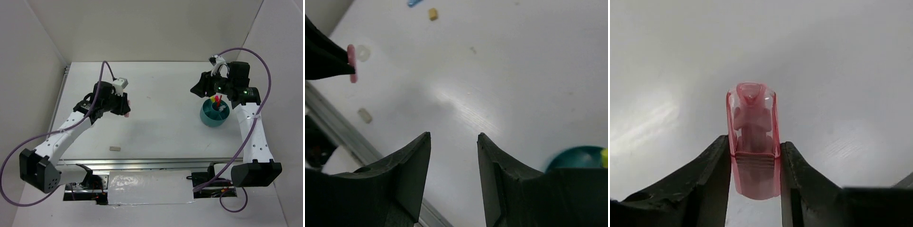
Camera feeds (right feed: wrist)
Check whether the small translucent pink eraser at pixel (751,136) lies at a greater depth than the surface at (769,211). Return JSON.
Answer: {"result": false}
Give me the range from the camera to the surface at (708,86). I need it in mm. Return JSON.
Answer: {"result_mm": 316}
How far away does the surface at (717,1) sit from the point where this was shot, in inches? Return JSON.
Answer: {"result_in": 12.4}
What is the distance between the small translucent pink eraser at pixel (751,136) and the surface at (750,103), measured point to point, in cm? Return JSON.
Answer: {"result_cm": 1.5}
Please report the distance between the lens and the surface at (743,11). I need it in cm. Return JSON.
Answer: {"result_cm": 32.2}
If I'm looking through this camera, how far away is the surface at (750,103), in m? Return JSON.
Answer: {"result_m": 0.117}
